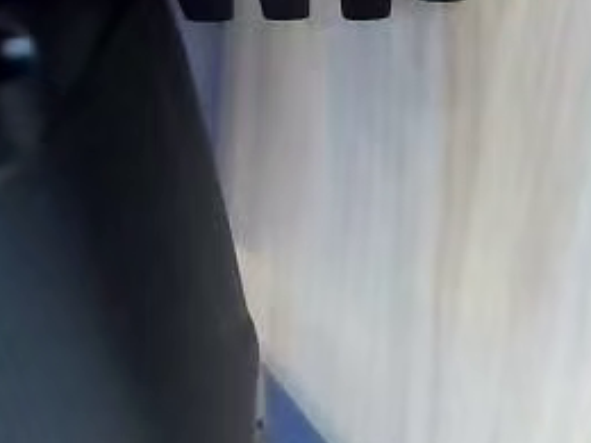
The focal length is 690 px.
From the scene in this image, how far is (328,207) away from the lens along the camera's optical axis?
0.307 metres

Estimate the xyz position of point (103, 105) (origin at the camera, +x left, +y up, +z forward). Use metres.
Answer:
(0.016, 0.010, 0.057)

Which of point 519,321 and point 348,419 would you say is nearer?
point 519,321

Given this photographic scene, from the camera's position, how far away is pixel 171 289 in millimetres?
68

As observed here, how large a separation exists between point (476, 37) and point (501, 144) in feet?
0.114

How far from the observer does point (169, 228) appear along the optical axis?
0.219ft

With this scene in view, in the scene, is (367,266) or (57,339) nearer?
(57,339)

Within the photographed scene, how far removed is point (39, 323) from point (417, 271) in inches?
8.31

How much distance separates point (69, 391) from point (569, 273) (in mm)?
166

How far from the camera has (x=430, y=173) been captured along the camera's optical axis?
0.792 feet

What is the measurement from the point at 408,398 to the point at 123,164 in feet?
0.765

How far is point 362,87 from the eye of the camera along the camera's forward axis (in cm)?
26.9

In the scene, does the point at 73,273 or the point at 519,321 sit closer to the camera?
the point at 73,273

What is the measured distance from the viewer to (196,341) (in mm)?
72

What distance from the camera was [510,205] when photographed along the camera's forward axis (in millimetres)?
211

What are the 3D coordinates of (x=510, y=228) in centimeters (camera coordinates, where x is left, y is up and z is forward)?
(-6.6, -0.2, 21.3)

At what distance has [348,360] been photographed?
30.9 cm

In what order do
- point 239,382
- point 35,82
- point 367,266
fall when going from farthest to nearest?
point 367,266
point 239,382
point 35,82

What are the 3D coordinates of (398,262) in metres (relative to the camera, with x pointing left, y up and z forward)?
(-0.040, -0.015, 0.267)

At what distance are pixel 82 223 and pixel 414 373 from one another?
22.8 cm

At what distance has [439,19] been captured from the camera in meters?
0.224

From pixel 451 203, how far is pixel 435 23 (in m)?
0.061

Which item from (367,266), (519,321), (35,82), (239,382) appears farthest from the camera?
(367,266)
